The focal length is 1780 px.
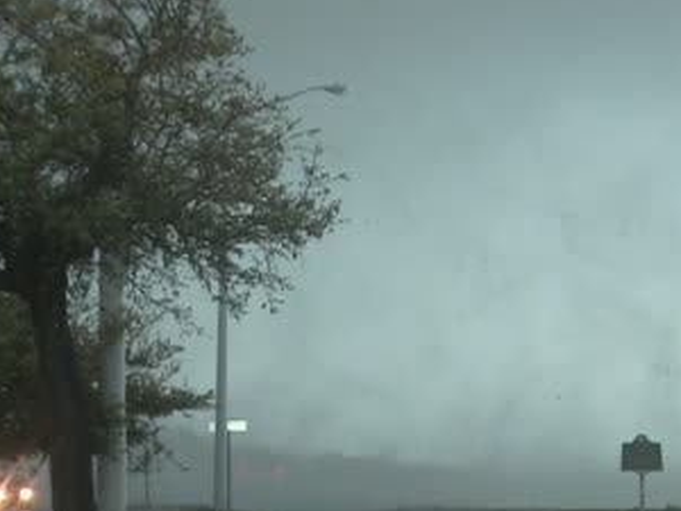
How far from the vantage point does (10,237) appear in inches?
796

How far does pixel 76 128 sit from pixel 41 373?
3679 millimetres

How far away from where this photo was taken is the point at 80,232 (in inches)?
741

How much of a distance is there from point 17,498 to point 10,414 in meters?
53.3

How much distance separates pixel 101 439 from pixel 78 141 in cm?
558

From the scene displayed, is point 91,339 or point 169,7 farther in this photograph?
point 91,339

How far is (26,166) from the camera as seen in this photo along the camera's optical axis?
62.2ft

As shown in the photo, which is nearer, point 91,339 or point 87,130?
point 87,130

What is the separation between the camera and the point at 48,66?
63.3 feet

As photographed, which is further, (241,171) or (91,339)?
(91,339)

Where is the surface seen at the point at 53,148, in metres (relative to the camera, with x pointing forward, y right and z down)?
(19.18, -3.08, -1.14)

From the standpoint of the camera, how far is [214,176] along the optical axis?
2016 cm

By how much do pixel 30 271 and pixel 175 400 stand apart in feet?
30.6

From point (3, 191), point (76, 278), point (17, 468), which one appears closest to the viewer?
point (3, 191)

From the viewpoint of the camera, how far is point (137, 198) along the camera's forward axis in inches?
778

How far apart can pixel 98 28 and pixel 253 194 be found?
256cm

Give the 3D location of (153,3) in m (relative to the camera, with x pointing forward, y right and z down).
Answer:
(20.24, -2.12, -2.85)

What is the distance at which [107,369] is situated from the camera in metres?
23.6

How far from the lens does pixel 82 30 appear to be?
20.2 metres

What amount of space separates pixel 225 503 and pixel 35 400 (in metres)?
41.2

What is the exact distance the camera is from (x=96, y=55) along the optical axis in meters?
19.7

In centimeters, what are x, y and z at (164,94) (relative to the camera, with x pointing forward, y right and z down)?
(1997, -197, -180)

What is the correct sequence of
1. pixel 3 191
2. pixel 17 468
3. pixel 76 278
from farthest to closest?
pixel 17 468, pixel 76 278, pixel 3 191
